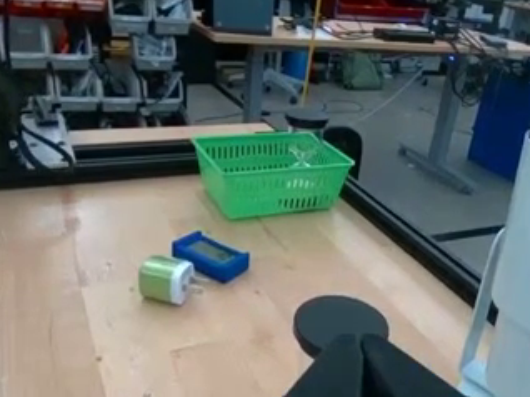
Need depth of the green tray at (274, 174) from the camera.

Its depth is about 54.8 centimeters.

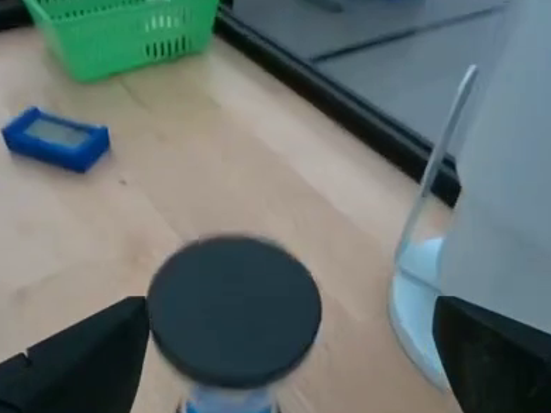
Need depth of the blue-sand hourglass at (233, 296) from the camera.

Its depth is about 12.2 centimeters.

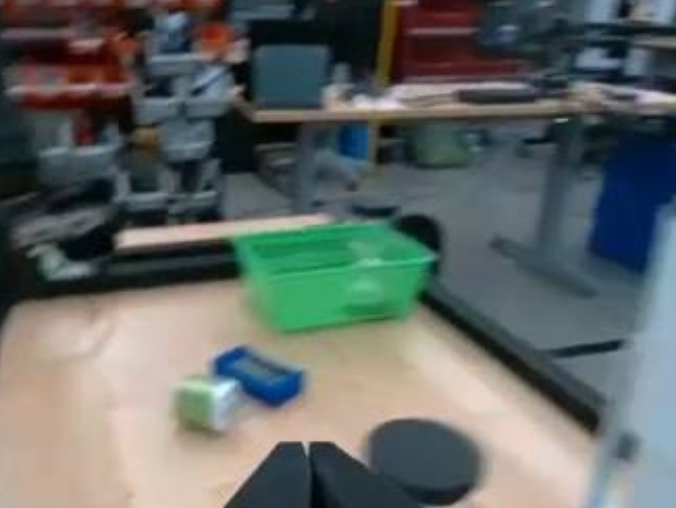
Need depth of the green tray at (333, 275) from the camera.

Its depth is about 55.7 centimeters.

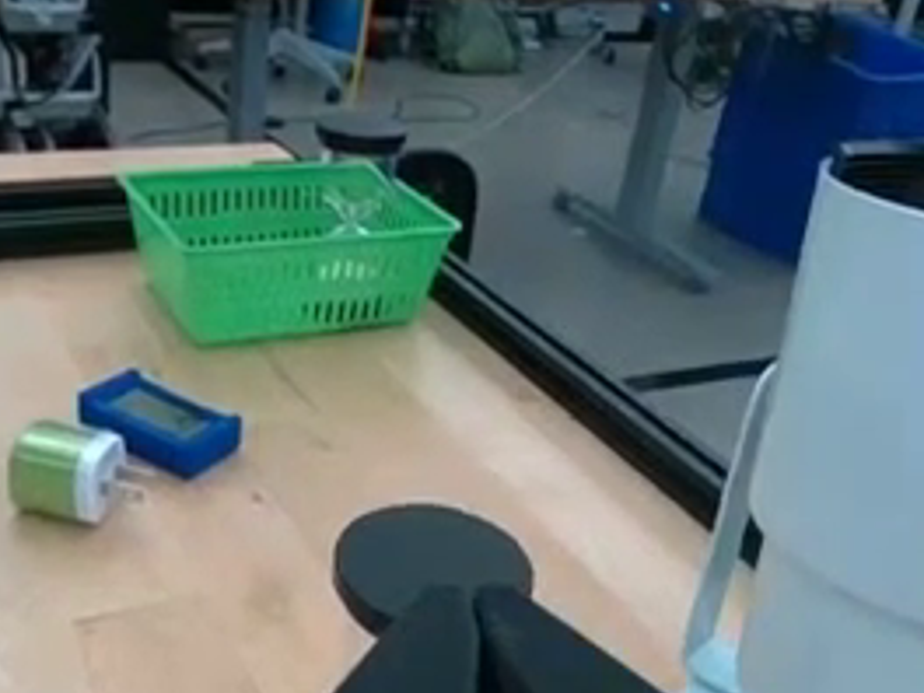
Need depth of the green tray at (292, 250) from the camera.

Its depth is about 54.8 centimeters.

